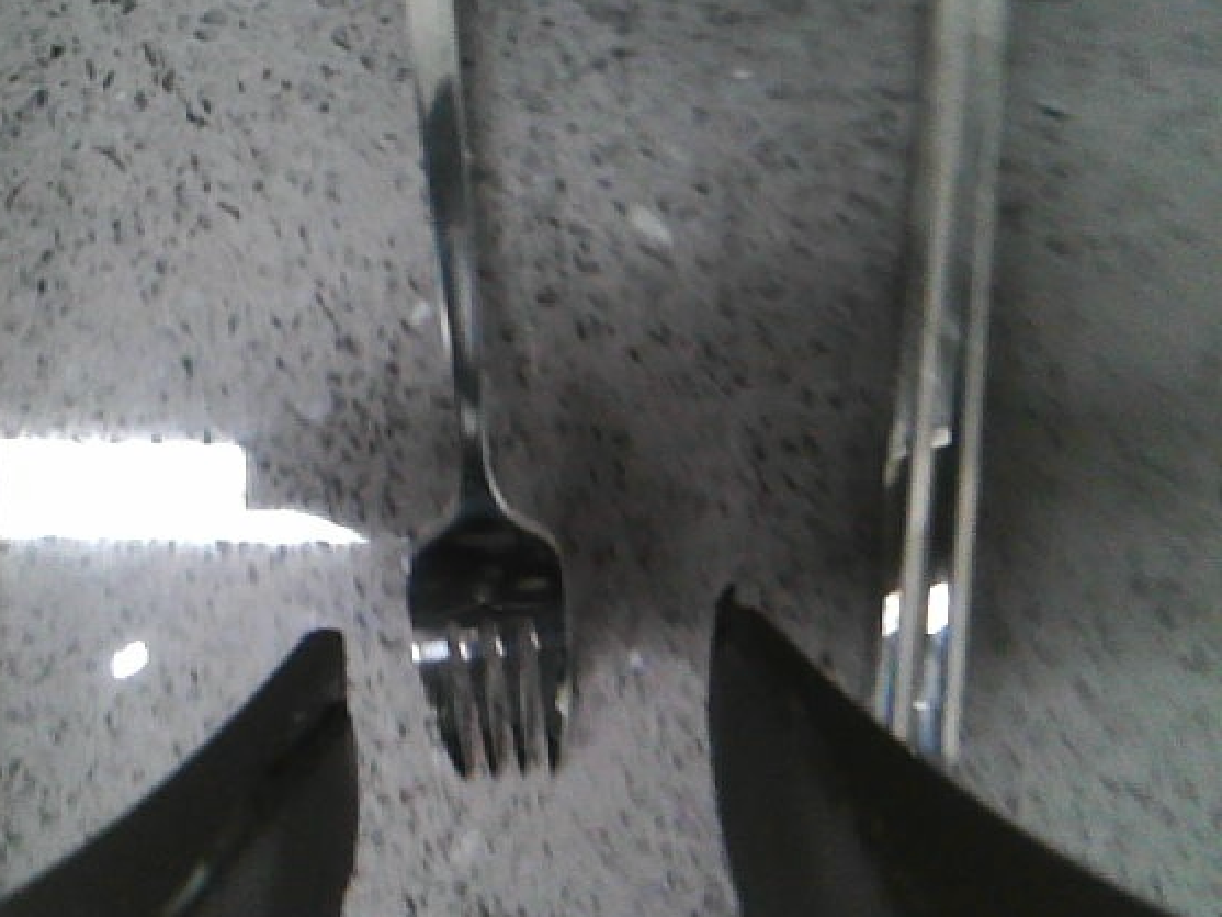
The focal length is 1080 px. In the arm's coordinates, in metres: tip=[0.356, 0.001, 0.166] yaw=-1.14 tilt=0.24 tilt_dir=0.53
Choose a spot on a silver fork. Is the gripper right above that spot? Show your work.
Silver fork: pixel (477, 562)
Spot straight below the gripper: (545, 571)
Offset right in the image ≈ -0.011 m
Offset up in the image ≈ 0.002 m
Image right, in the arm's axes = (cos(yaw), sin(yaw)) = (cos(-1.14), sin(-1.14)) = (0.418, -0.909)
Image up, in the arm's axes = (-sin(yaw), cos(yaw)) = (0.909, 0.418)
Move = offset right · image right + offset up · image up = -0.011 · (0.418, -0.909) + 0.002 · (0.909, 0.418) = (-0.003, 0.011) m
Target = tip + move = (0.356, 0.001) + (-0.003, 0.011) = (0.353, 0.012) m
Distance to move = √((-0.003)² + 0.011²) = 0.011 m
Lined up (within 0.02 m)? 0.011 < 0.02, so yes
